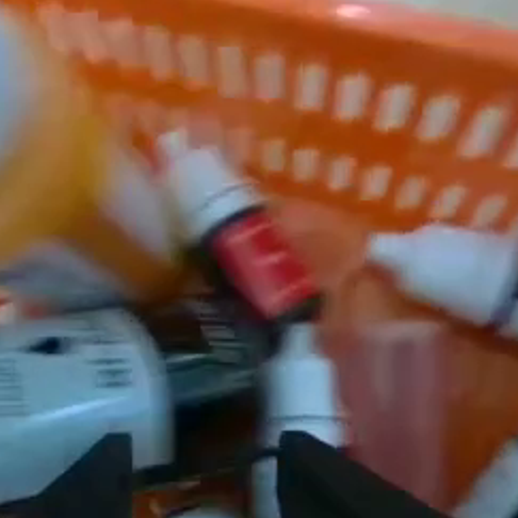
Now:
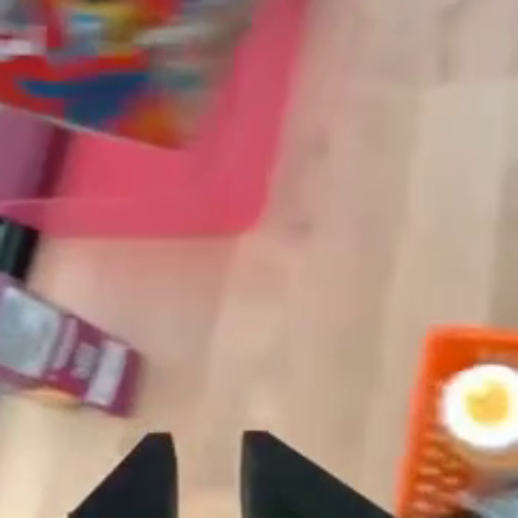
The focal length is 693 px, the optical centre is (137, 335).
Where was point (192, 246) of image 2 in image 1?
out of view
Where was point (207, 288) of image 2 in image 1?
out of view
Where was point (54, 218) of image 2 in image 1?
out of view
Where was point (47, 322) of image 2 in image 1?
out of view
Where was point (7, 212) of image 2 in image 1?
out of view
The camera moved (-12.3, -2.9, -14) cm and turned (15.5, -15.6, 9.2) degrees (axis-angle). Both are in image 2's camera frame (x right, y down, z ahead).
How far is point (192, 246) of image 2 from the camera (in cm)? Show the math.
In image 1: out of view, so can't triangulate
Depth by eye ~ 42.3 cm
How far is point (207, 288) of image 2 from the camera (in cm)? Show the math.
In image 1: out of view, so can't triangulate
Depth by eye ~ 40.8 cm
